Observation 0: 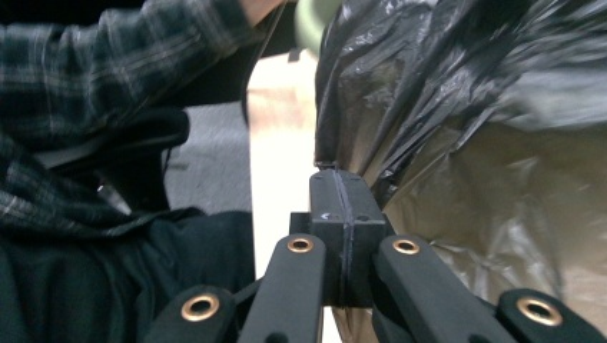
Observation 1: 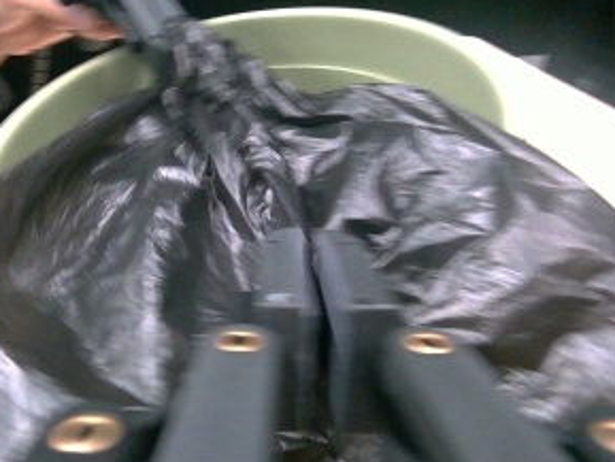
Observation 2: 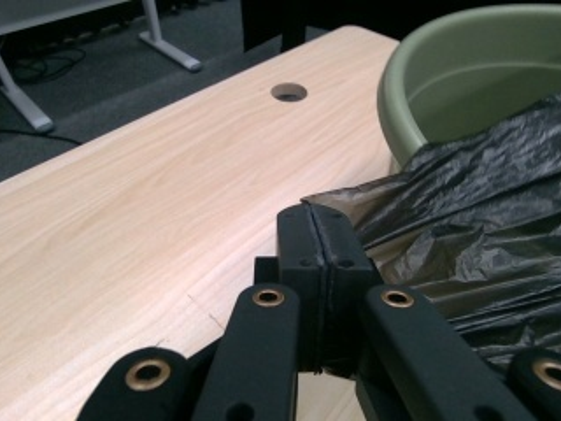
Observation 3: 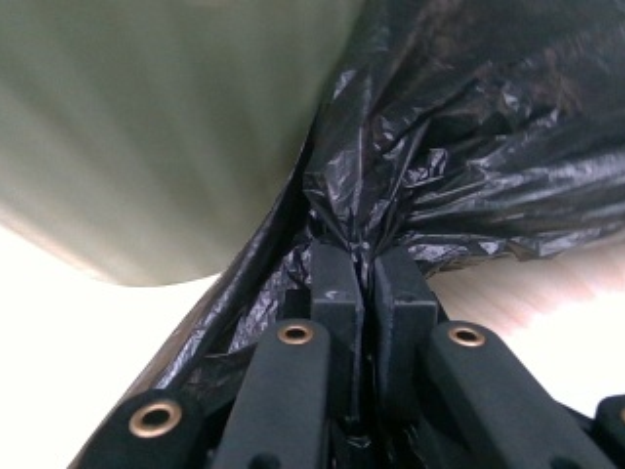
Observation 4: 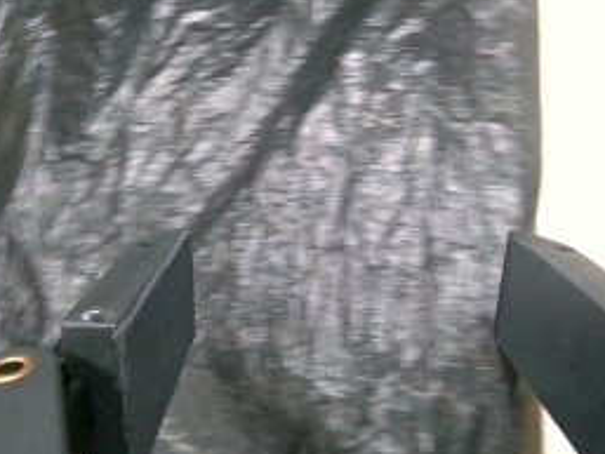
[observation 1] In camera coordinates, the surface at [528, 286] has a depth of eleven centimetres.
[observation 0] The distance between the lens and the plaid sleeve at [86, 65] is thirty-one centimetres.
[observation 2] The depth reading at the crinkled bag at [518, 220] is twelve centimetres.
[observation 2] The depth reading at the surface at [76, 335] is twenty-eight centimetres.
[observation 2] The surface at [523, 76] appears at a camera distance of twenty-three centimetres.
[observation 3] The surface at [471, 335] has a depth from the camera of seven centimetres.
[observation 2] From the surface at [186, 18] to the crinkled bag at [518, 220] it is two hundred fifty-six centimetres.
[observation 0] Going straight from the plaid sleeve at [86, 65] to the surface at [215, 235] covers twenty-three centimetres.
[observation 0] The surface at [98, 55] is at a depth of thirty centimetres.
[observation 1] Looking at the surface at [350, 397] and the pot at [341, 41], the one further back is the pot at [341, 41].
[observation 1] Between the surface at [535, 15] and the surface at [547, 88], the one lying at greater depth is the surface at [535, 15].
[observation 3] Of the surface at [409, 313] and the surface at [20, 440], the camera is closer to the surface at [409, 313].
